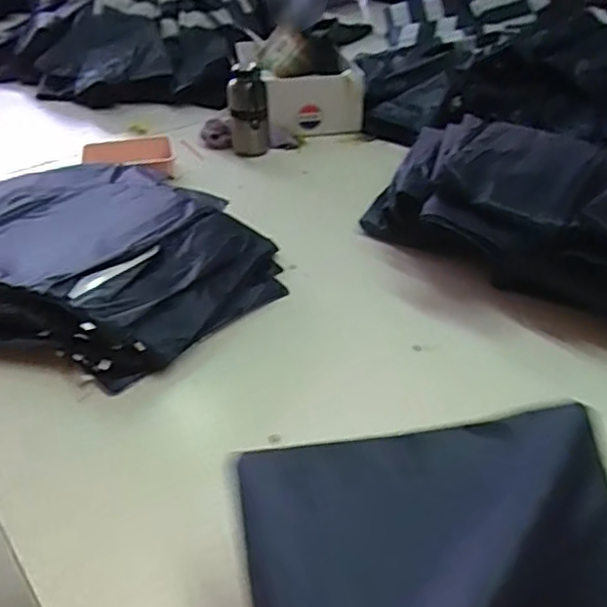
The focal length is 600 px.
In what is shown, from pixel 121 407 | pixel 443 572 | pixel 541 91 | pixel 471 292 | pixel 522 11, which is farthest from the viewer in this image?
pixel 522 11

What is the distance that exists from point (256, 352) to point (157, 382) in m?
0.120

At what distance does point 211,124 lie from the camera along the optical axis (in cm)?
125.5

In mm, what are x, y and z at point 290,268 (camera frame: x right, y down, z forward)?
(-19, -51, 875)

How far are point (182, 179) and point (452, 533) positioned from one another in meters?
0.852

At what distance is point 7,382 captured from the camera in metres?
0.684

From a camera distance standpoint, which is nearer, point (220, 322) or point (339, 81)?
point (220, 322)

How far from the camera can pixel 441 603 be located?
350 millimetres

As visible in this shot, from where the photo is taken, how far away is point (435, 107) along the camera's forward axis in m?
1.249

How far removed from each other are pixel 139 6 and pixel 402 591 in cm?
175.1

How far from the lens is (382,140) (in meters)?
1.294

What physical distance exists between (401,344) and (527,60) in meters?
0.794

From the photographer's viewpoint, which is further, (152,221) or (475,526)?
(152,221)

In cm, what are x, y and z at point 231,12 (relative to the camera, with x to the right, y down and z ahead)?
(-21.3, -86.3, 177.5)

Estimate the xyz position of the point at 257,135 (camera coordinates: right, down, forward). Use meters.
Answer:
(-0.090, -0.327, 1.164)

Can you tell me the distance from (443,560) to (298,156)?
980 mm

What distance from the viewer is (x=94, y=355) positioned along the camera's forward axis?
0.672 m

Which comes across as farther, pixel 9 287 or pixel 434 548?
pixel 9 287

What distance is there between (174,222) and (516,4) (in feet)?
5.449

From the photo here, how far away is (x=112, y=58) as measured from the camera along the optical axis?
4.807ft

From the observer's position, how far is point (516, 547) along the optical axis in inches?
14.74

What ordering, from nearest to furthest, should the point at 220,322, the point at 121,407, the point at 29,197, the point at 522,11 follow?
the point at 121,407 < the point at 220,322 < the point at 29,197 < the point at 522,11

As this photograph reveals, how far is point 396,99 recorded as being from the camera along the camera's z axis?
133.4 cm
